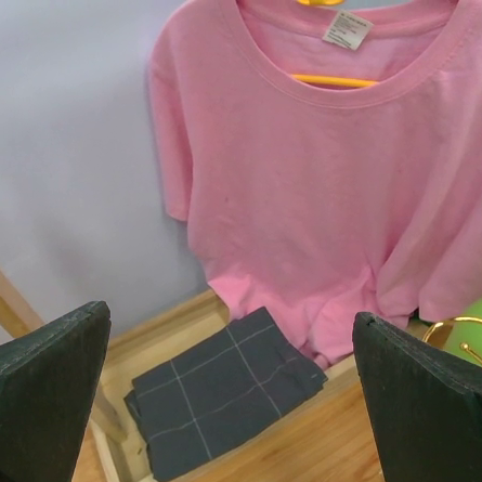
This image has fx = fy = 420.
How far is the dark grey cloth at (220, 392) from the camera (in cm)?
55.9
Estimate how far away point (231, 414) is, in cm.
54.0
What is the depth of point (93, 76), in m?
0.456
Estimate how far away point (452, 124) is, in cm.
35.5
